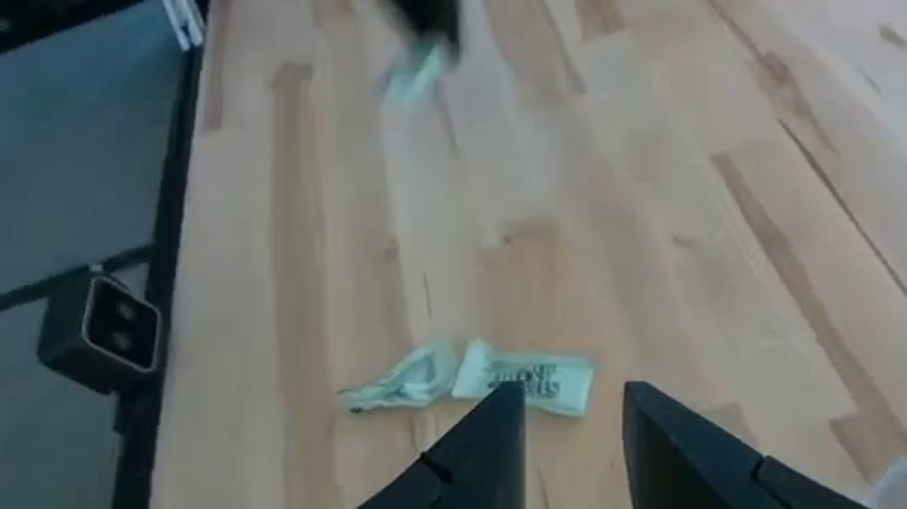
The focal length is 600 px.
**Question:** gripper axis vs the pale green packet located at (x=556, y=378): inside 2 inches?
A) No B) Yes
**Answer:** A

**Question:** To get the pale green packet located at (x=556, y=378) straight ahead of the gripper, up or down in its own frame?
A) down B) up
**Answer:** A

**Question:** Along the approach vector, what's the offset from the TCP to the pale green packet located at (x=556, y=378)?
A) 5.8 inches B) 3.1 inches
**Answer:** A

